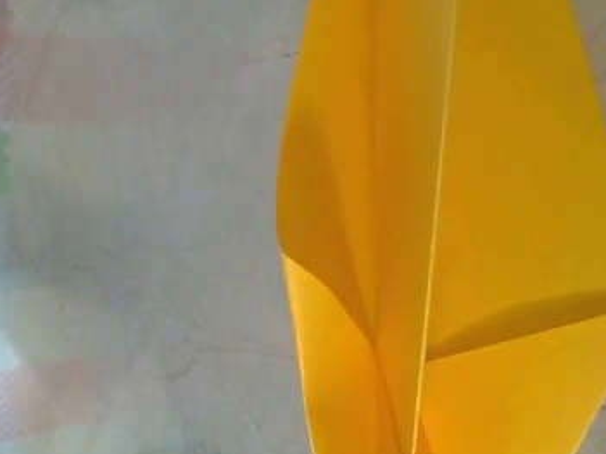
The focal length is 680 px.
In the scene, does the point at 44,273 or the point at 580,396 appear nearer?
the point at 580,396

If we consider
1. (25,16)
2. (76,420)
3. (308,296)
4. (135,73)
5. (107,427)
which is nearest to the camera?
(308,296)

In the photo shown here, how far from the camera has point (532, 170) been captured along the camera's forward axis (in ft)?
0.36

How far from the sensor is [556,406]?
112 millimetres

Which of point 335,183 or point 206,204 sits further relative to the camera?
point 206,204

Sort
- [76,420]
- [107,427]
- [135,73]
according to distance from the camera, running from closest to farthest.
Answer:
[135,73] → [107,427] → [76,420]

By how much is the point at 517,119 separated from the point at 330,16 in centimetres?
3.8

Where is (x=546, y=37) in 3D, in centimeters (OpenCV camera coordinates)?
(4.1, -3.2, 11.3)

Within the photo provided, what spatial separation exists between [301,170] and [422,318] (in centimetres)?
3.1

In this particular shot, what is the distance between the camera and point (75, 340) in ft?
1.10

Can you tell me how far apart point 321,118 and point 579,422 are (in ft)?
0.22

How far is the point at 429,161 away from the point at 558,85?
0.03m

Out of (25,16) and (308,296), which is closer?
(308,296)

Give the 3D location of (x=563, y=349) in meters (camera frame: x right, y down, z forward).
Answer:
(0.043, 0.020, 0.110)

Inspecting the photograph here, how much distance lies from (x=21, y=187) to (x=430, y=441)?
1.116ft

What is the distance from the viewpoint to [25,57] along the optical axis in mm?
369

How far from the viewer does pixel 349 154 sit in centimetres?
11.8

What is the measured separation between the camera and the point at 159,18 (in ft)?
0.78

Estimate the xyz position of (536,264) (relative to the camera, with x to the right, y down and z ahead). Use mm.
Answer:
(38, 6, 110)

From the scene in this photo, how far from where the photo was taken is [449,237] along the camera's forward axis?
0.371 feet

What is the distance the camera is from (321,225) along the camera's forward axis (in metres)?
0.11

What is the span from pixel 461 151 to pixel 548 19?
0.086 feet

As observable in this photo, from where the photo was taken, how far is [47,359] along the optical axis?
1.239 ft
